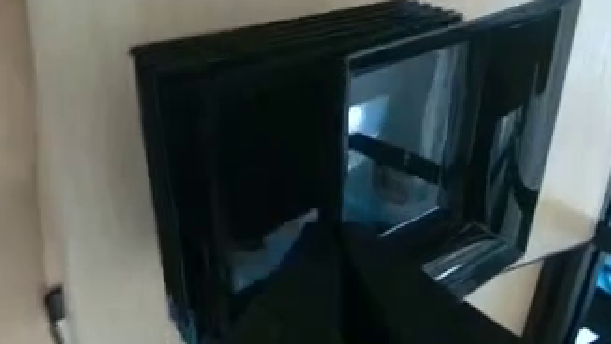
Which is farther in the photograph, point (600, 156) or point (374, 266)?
point (600, 156)

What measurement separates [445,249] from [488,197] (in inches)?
0.68

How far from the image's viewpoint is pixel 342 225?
0.337ft

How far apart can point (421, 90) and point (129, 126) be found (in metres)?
0.065

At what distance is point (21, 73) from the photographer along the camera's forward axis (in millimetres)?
123

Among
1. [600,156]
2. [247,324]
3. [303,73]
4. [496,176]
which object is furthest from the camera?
[600,156]

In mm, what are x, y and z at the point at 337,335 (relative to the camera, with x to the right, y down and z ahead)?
(3, 18, 69)

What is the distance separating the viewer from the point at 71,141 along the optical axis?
13.2cm

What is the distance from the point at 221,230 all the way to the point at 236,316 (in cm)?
1.6

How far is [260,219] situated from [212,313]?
0.019 m

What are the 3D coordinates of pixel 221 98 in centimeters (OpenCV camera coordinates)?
(-1.3, -1.1, 9.5)

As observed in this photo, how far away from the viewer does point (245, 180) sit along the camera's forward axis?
10.1 centimetres

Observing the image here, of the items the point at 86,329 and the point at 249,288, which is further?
the point at 86,329

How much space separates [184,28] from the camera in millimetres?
139

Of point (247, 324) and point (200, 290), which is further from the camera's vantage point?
point (200, 290)

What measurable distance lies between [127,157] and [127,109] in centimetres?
1.2

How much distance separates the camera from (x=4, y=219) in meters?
0.131

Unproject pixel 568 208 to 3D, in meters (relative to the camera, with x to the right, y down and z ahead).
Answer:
(0.107, 0.015, 0.261)

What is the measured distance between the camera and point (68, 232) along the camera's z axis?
0.139m

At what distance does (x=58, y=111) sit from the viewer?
0.128m

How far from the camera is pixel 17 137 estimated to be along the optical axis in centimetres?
12.7

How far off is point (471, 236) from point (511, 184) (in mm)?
15

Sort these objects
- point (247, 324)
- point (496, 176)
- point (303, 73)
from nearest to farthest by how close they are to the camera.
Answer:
1. point (247, 324)
2. point (303, 73)
3. point (496, 176)
